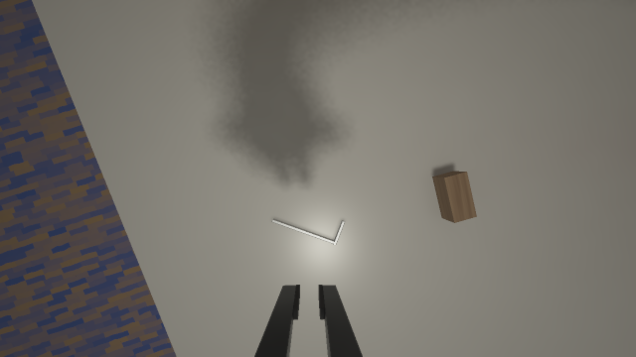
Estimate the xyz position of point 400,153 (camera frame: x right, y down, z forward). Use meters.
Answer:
(0.087, -0.027, 0.236)

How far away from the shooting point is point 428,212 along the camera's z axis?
0.242 meters

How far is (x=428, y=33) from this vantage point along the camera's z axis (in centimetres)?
23.1

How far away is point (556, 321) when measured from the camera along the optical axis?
0.846ft

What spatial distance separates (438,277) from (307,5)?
0.316 metres

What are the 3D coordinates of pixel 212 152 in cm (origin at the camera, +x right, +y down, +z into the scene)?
(-10.6, -2.6, 22.5)

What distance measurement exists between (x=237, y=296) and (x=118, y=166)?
0.579ft

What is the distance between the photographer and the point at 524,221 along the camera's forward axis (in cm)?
24.8

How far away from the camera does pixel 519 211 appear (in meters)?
0.247

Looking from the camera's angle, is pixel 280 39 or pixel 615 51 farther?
pixel 615 51

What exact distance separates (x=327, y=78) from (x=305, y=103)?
3.4 cm

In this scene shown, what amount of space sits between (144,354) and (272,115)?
3.818 ft

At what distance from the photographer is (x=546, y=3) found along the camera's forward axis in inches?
9.27

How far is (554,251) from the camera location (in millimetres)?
253

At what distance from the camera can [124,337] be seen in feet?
2.813

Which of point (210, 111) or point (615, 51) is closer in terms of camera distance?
point (210, 111)
